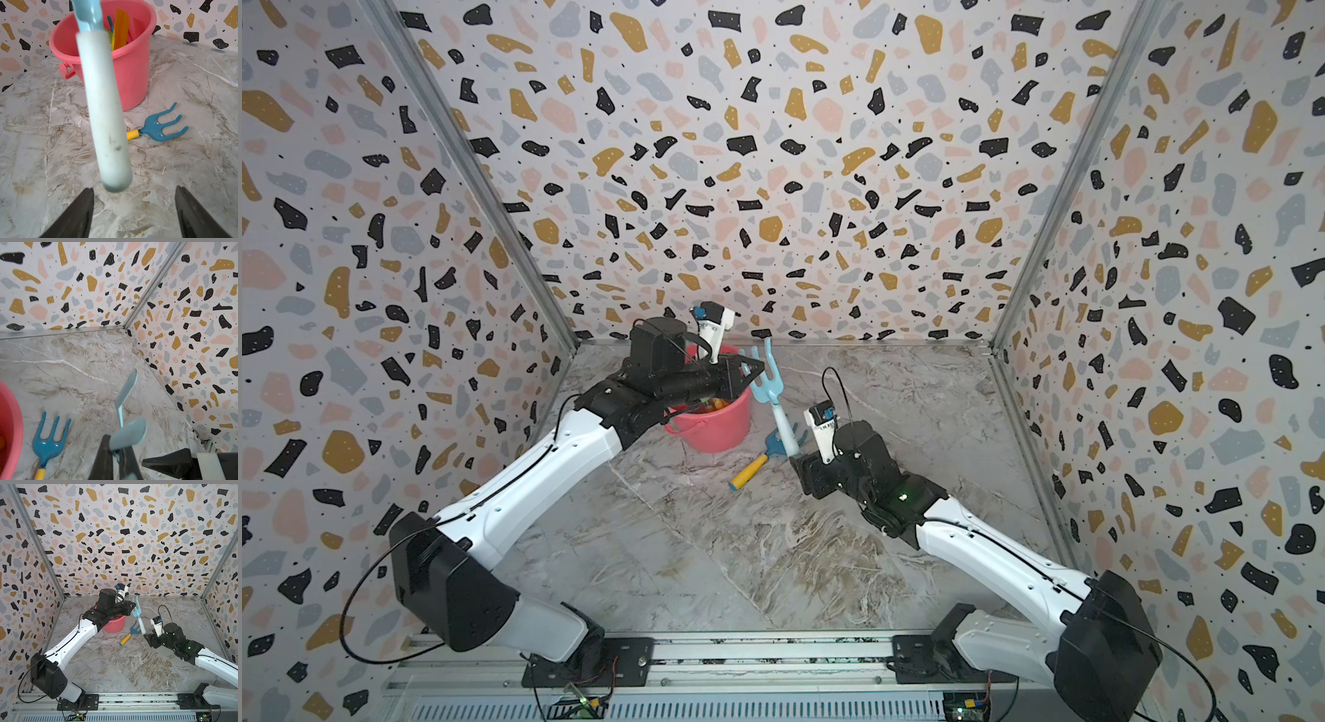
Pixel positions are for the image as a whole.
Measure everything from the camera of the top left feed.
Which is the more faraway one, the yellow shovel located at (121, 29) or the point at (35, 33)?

the point at (35, 33)

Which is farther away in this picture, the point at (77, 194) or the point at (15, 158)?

the point at (15, 158)

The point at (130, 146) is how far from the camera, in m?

0.317 meters

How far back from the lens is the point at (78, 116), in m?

0.405 meters

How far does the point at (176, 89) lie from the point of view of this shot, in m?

0.364 meters

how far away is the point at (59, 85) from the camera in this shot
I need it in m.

0.497 meters

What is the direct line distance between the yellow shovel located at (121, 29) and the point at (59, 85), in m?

0.306 meters

